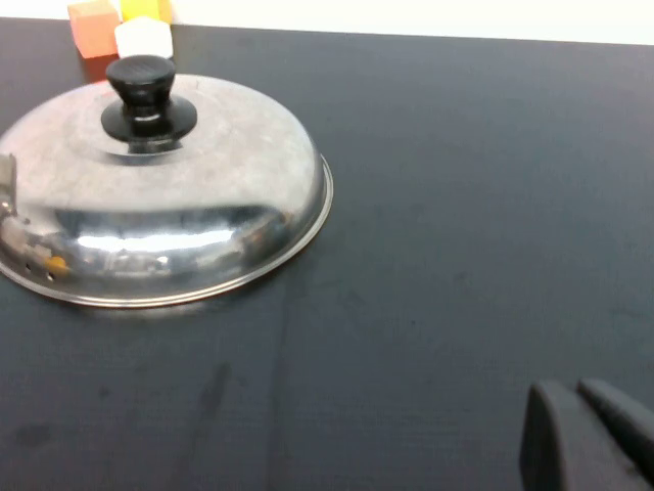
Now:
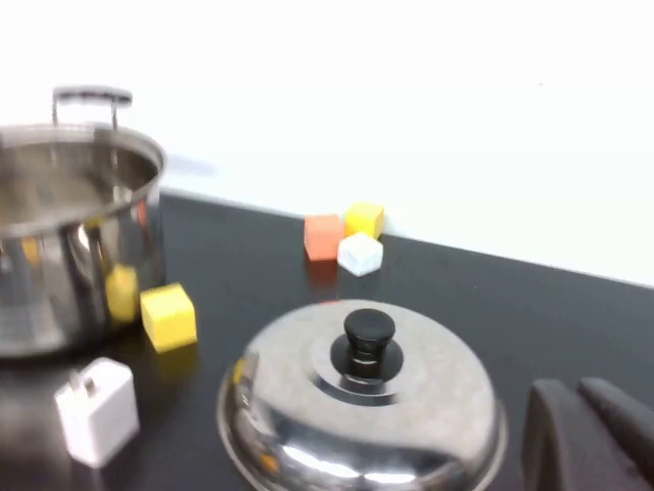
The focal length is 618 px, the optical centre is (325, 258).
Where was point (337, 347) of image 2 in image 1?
[110, 112]
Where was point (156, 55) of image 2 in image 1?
out of view
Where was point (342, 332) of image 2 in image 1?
[117, 99]
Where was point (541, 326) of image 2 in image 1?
[359, 83]
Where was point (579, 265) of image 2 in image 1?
[393, 24]
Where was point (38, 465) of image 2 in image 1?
out of view
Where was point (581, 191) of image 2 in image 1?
out of view
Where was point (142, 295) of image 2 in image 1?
out of view
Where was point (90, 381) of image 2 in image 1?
out of view
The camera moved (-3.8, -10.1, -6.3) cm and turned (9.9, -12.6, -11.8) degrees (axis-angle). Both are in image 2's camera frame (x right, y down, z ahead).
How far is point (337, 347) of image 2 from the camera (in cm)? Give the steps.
Same point in image 1: (110, 112)
Lens distortion: small
With the camera's turn undone = (110, 112) rotated by (-9.9, 12.6, 11.8) degrees = (278, 201)
Parallax in y = 201 − 347 = -146 px
Pixels from centre = 201 − 258 = -57 px
Depth = (focal length × move down − pixels from centre × move ahead) / parallax = (618 × (-10.1) − (-57) × (-6.3)) / (-146) = (-6241.8 − 359.1) / (-146) = -6600.9 / (-146) = 45.2 cm
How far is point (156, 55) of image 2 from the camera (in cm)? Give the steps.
Same point in image 1: out of view, so can't triangulate
Depth by eye ≈ 72.5 cm
